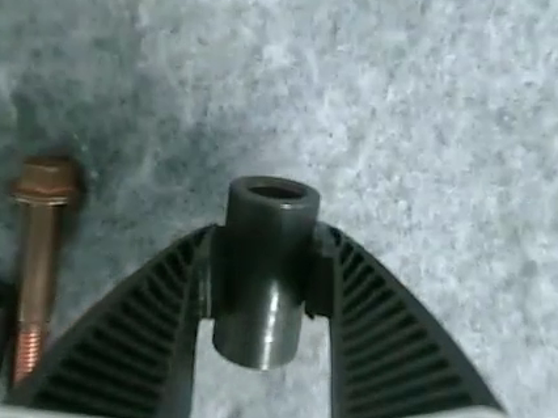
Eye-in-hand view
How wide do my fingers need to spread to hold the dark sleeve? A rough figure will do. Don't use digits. nineteen millimetres
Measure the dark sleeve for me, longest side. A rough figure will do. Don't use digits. thirty-seven millimetres
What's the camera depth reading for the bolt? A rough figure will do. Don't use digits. one hundred fifty-nine millimetres
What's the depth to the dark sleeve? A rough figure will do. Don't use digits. one hundred nine millimetres
